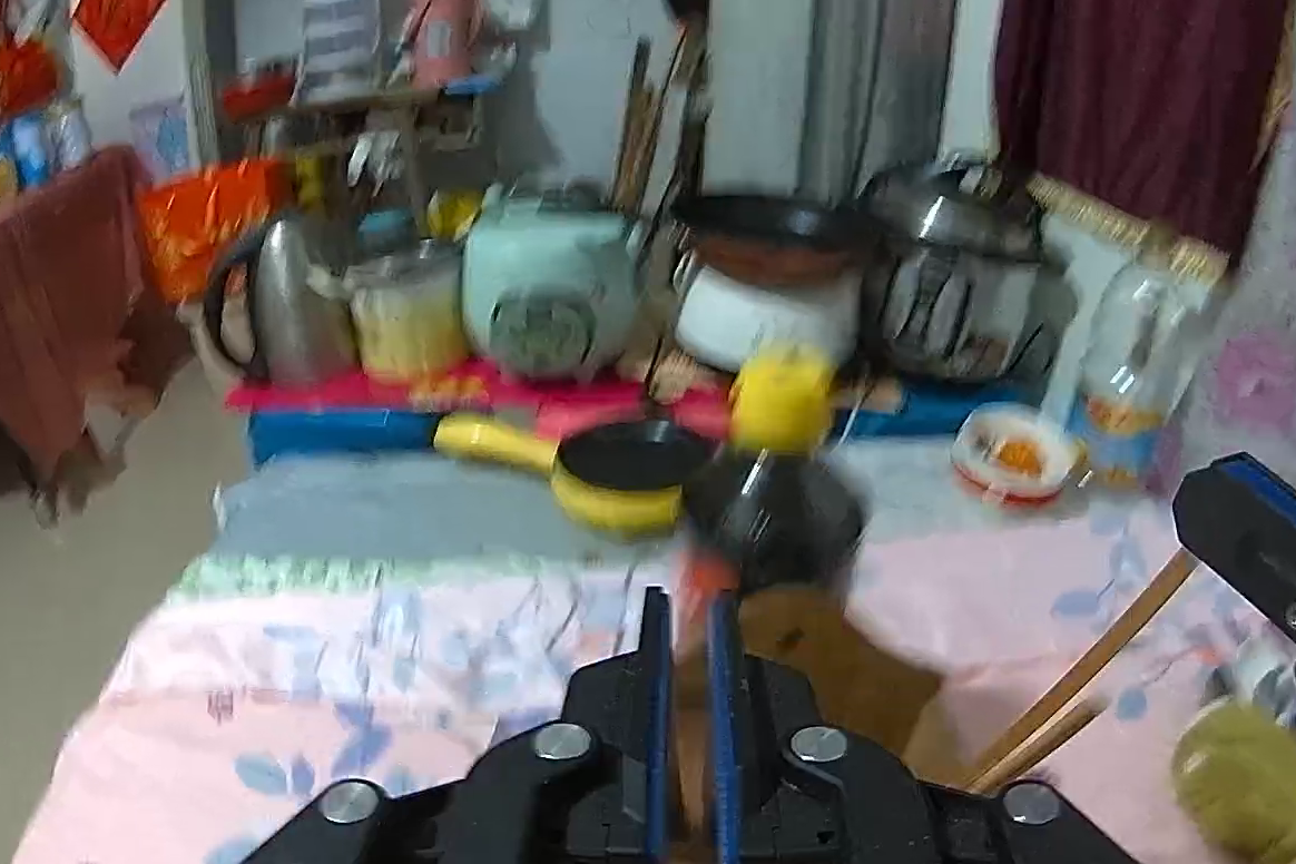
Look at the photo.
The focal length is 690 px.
Question: A shout from the camera bounces off each object. Which of the yellow cup or the bottle at <1131, 371> sends its echo back quicker?
Answer: the yellow cup

Question: Sweeping your eyes right to left across the picture, which one do you see second, the yellow cup or the rice cooker?
Answer: the rice cooker

Question: Between the rice cooker and the bottle at <1131, 371>, which would max() with key set to pixel x return, the bottle at <1131, 371> or the rice cooker?
Answer: the bottle

Question: Would tapping the bottle at <1131, 371> from the left move it closer to the middle of the image?
Answer: no

